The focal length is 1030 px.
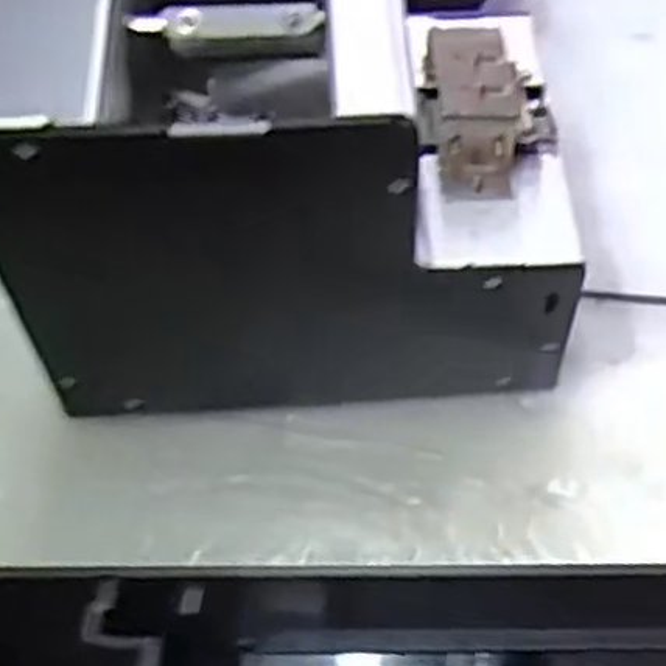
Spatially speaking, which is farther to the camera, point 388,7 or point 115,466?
point 115,466

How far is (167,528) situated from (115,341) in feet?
0.22

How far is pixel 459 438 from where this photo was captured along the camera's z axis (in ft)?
1.23

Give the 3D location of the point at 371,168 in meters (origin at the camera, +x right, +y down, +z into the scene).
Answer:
(0.011, -0.045, 0.285)

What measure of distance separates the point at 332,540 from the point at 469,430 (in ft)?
0.22

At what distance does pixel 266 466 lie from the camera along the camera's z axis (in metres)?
0.37

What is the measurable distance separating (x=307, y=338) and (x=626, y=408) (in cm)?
12.3

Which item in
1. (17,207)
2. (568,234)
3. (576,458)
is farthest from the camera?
(576,458)

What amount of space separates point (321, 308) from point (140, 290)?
5.6 centimetres

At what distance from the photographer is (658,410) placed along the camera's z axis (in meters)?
0.37

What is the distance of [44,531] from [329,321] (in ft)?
0.41

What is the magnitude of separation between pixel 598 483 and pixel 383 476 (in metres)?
0.08

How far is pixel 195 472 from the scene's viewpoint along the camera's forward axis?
0.37m

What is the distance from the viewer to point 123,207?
0.967 feet

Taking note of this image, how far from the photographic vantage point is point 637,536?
0.34 m

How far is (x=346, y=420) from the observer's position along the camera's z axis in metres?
0.38

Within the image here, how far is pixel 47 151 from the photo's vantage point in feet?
0.91

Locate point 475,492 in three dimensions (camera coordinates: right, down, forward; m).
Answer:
(0.051, 0.057, 0.362)

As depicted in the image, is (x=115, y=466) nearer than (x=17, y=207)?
No

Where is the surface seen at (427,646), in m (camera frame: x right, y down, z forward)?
(0.022, 0.073, 0.234)

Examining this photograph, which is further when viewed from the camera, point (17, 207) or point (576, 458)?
point (576, 458)

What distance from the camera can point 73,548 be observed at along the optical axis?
0.36m

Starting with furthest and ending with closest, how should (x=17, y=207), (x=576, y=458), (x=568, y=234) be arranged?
(x=576, y=458) > (x=568, y=234) > (x=17, y=207)
